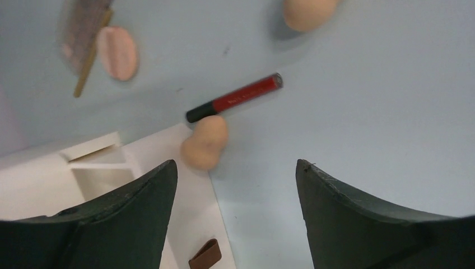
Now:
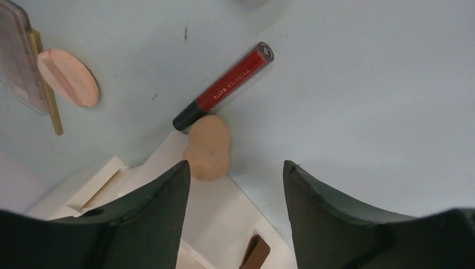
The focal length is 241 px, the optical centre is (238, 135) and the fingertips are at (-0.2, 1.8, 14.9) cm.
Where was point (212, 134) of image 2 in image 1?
[214, 132]
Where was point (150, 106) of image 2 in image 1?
[171, 96]
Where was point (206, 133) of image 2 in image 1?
[210, 127]
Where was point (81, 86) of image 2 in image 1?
[125, 61]
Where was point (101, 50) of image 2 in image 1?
[155, 40]
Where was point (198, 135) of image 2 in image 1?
[203, 126]
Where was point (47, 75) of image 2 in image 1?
[102, 44]
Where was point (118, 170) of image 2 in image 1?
[111, 145]
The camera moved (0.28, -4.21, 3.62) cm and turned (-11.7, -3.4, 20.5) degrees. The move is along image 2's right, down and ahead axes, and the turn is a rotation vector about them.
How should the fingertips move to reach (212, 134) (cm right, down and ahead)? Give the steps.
In image 1: (214, 132)
Lens distortion: small
Without the rotation = (214, 132) rotated by (11.7, 3.4, -20.5) degrees = (219, 89)
Shift in y = 89 - 134 = -45 px
Pixels from centre = 89 - 135 = -46 px
Depth = (focal length × move down - pixels from centre × move ahead) / shift = (241 × (-4.21) - (-46) × 3.62) / (-45) = (-1014.61 - (-166.52)) / (-45) = -848.09 / (-45) = 18.8 cm
Right of the camera = (x - centre x) × depth / focal length = (212 - 238) × 18.8 / 241 = -2.0 cm
Down from the camera = (y - centre y) × depth / focal length = (134 - 135) × 18.8 / 241 = -0.1 cm
Offset = (right, down, depth) - fingertips = (-2.0, -0.1, 18.8) - (-0.2, 1.8, 14.9) = (-1.8, -1.9, 3.9) cm
Between the fingers? no
